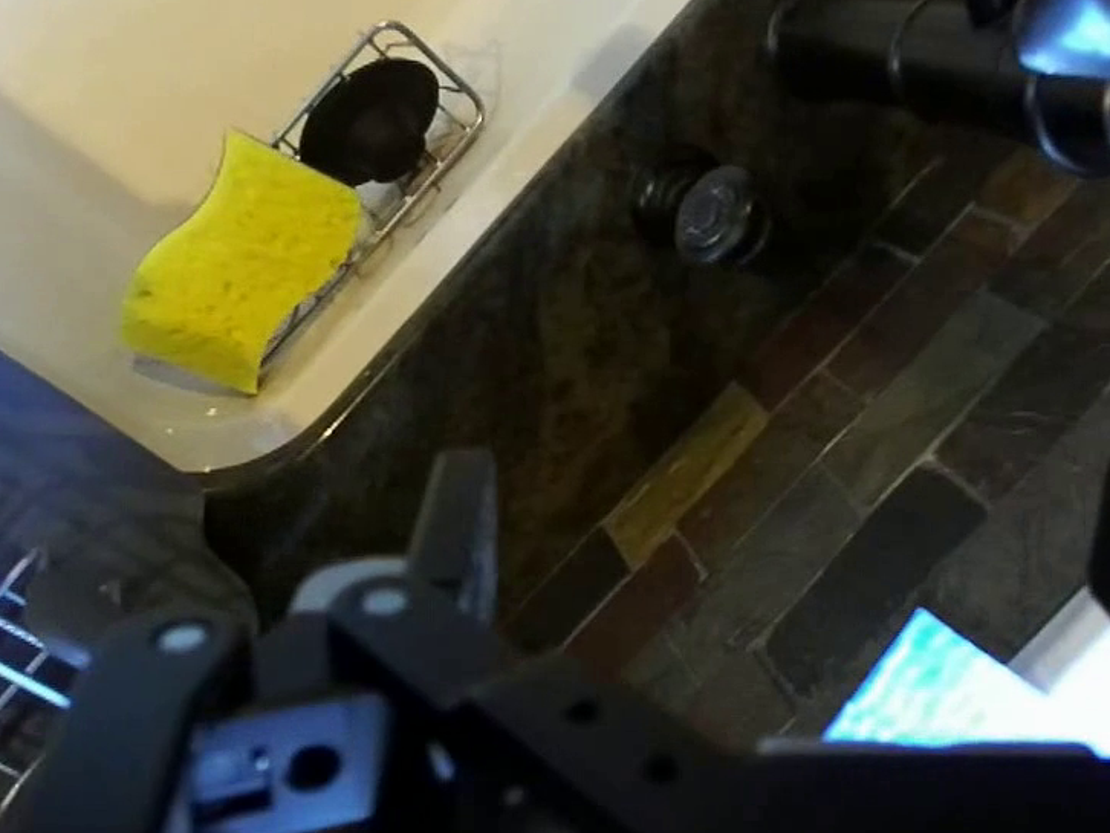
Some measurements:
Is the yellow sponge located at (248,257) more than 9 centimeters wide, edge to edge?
no
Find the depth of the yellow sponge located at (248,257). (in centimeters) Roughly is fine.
Close to 54 centimeters.
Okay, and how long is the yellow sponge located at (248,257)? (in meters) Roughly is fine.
around 0.12 meters
